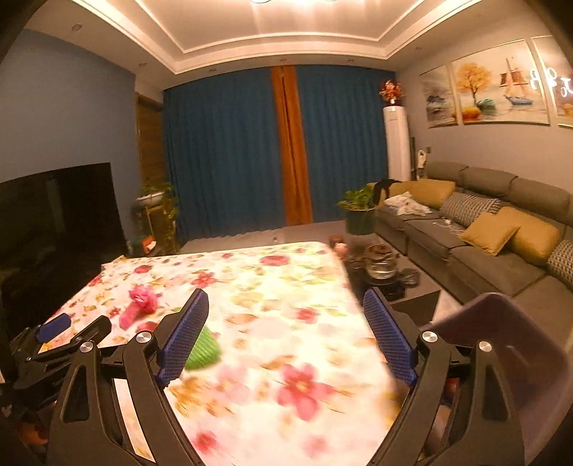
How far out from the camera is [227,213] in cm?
316.0

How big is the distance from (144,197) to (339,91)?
2931mm

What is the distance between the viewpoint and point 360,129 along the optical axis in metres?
2.897

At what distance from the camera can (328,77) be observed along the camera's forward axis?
2.668 m

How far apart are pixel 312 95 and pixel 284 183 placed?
1397mm

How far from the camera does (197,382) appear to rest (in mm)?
231

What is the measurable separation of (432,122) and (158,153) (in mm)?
3868

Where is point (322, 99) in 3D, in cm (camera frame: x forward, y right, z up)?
(276.6, 55.3, 196.5)

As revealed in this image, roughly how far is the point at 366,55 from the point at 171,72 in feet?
8.803

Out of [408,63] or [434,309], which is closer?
[434,309]

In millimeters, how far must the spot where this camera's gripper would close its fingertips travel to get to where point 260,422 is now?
177

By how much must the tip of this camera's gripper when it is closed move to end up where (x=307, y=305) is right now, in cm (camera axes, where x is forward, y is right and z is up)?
(25.5, 4.0, -9.1)

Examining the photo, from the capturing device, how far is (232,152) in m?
2.942

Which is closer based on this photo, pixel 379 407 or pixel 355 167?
pixel 379 407

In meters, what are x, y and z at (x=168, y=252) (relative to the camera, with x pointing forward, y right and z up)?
(2.072, -1.198, -0.183)

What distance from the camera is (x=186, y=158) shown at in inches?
114.93

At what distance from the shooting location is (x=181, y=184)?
301.2 centimetres

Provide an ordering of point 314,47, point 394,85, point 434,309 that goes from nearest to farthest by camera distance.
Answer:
point 434,309 < point 314,47 < point 394,85

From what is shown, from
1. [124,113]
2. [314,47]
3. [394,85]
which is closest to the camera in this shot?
[124,113]

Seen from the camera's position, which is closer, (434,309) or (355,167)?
(434,309)

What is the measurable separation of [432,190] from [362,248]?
154.6 cm

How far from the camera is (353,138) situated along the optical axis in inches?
115.55

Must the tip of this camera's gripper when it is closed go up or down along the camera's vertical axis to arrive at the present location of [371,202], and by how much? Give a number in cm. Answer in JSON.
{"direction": "up", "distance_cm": 23.5}

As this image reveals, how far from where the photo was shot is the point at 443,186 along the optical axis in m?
1.939

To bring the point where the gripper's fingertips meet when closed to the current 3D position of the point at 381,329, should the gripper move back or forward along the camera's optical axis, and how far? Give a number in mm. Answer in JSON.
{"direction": "back", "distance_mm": 44}

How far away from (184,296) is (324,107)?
125.02 inches

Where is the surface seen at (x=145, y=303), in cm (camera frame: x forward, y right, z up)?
(36.6, -27.8, -13.7)
